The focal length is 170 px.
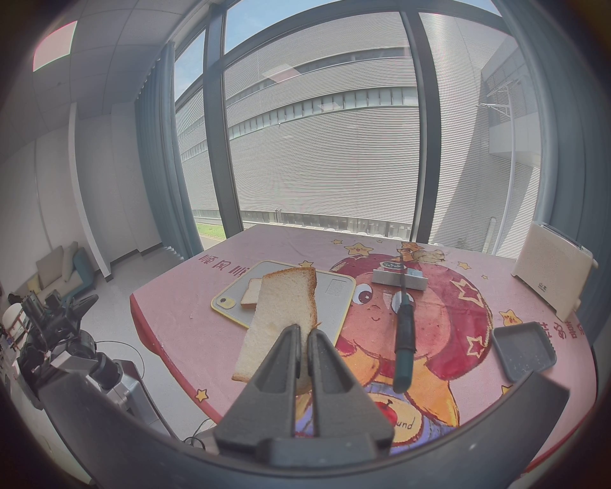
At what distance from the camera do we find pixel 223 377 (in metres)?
0.17

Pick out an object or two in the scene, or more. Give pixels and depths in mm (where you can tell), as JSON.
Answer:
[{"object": "knife", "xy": [403, 331], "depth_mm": 166}, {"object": "dark plate", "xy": [523, 347]}]

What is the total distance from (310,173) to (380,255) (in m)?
0.81

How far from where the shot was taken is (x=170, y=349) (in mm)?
200

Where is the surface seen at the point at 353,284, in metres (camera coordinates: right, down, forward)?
(0.099, 0.082, 0.333)

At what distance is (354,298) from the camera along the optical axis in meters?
0.30

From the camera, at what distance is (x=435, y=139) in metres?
0.51

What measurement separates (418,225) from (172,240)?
2.66m

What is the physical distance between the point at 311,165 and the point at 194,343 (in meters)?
1.08

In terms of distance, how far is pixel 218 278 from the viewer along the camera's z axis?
1.277ft

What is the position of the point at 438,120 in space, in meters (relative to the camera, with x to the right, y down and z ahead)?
(0.552, -0.518, 0.463)

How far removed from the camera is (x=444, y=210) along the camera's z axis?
0.70 meters

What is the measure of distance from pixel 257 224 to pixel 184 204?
1.39 m

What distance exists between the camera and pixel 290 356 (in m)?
0.07

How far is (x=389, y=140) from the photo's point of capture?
0.74 m

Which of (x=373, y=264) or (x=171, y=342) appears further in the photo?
(x=373, y=264)

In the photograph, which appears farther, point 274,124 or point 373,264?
point 274,124

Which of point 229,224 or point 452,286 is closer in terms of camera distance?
point 452,286
